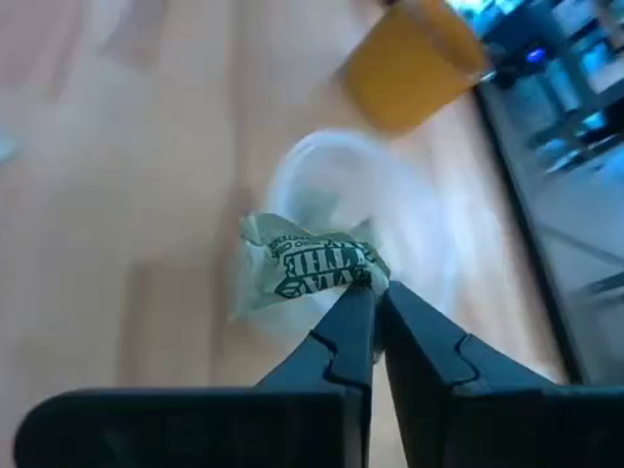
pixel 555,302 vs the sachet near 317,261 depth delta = 319 millimeters
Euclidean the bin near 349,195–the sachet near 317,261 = 137 millimeters
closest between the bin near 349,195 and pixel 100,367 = pixel 100,367
